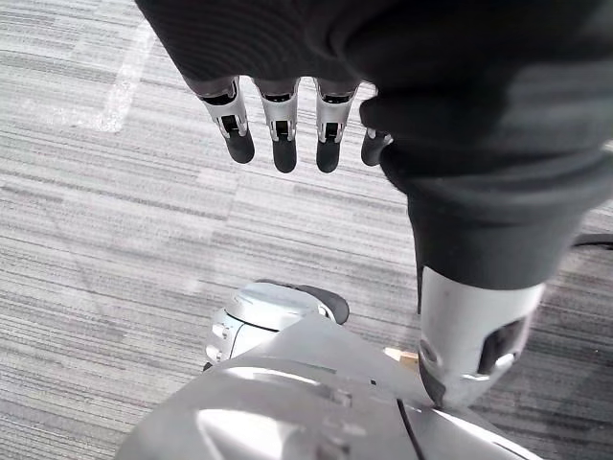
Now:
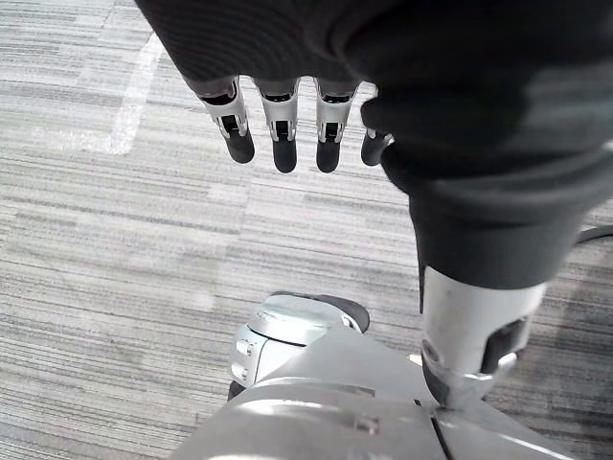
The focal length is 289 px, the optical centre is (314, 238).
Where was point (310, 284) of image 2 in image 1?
[294, 274]
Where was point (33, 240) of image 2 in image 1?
[18, 213]
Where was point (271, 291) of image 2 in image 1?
[254, 279]
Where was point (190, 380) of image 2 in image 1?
[168, 361]
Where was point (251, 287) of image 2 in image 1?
[235, 273]
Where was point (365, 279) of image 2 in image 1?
[348, 272]
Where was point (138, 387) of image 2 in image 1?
[117, 365]
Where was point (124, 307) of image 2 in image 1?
[107, 286]
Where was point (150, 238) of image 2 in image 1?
[137, 218]
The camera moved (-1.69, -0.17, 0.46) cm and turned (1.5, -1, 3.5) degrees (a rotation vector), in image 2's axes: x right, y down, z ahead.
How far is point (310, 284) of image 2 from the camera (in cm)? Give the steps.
Same point in image 1: (294, 274)
Lens distortion: small
Without the rotation = (294, 274) rotated by (-1.5, 1, -3.5) degrees = (301, 283)
Shift in x = 301 - 310 = -9 px, too small to triangulate
Depth ≈ 52.5 cm
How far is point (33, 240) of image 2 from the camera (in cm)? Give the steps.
Same point in image 1: (18, 213)
Lens distortion: small
Without the rotation = (18, 213) rotated by (-1.5, 1, -3.5) degrees = (28, 239)
Shift in x = 28 - 33 = -5 px, too small to triangulate
Depth ≈ 56.8 cm
